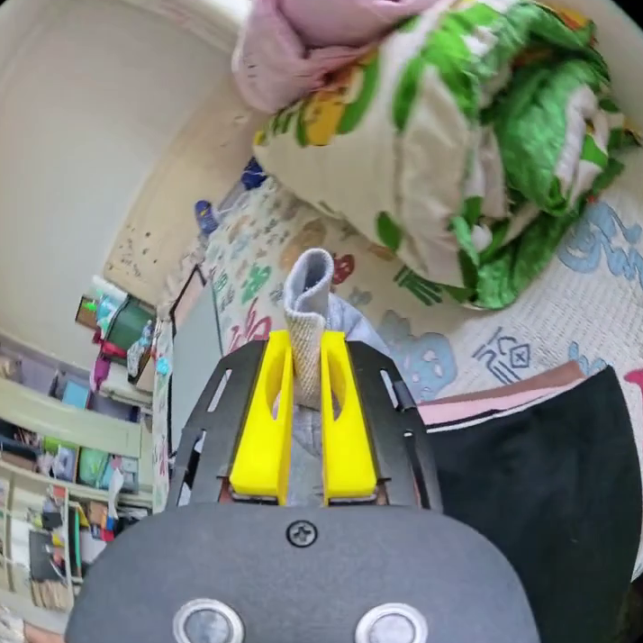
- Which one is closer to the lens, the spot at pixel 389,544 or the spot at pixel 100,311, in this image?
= spot at pixel 389,544
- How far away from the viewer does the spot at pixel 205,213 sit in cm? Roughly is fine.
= 188
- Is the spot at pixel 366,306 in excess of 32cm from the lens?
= Yes
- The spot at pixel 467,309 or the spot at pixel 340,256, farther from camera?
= spot at pixel 340,256
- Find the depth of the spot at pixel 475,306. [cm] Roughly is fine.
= 36
